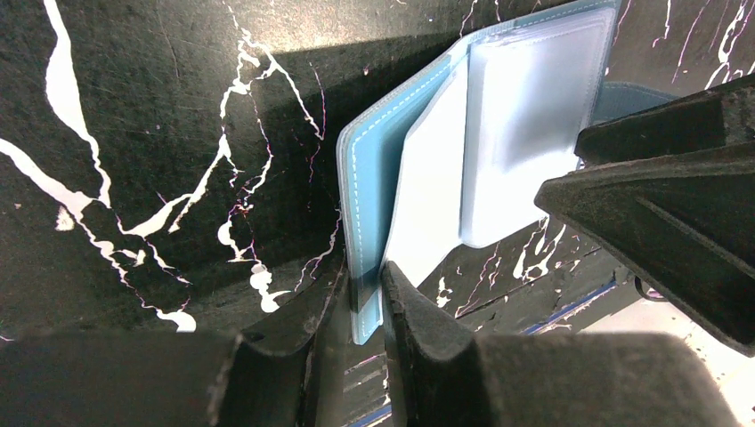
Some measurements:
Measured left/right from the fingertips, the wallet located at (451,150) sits 1.4 in to the right.
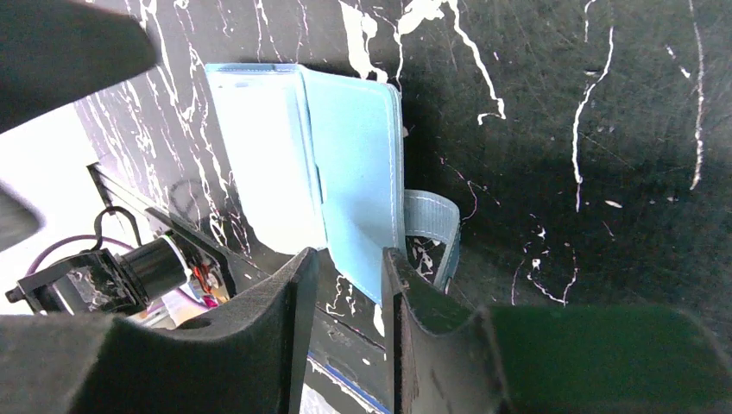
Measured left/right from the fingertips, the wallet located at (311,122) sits 0.6 in to the left.
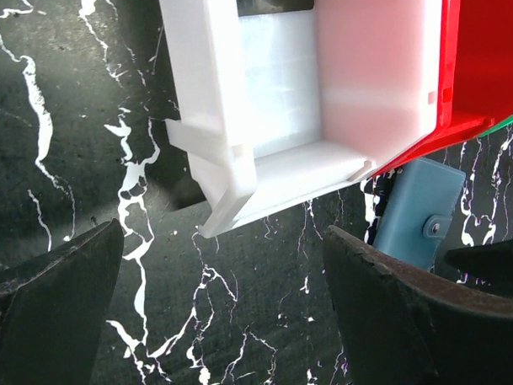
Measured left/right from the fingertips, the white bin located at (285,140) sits 1.7 in to the right.
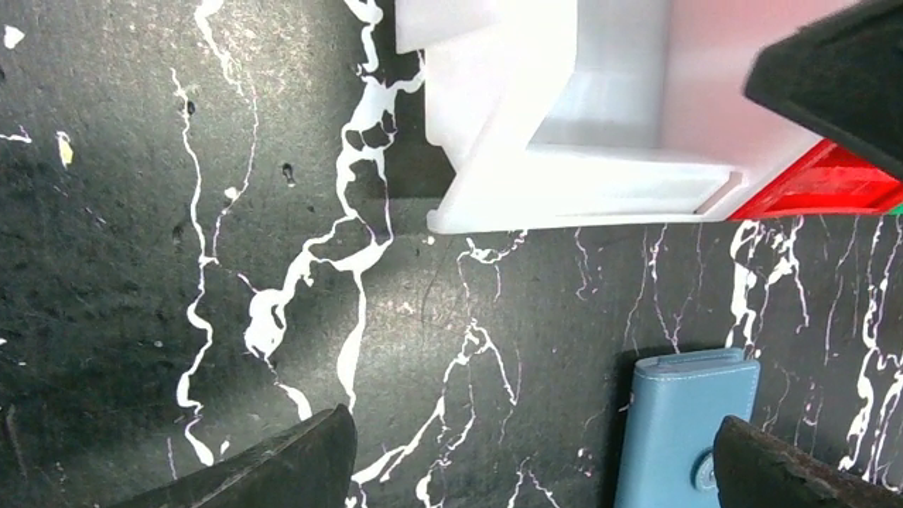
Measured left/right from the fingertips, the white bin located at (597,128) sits 0.9 in to the right.
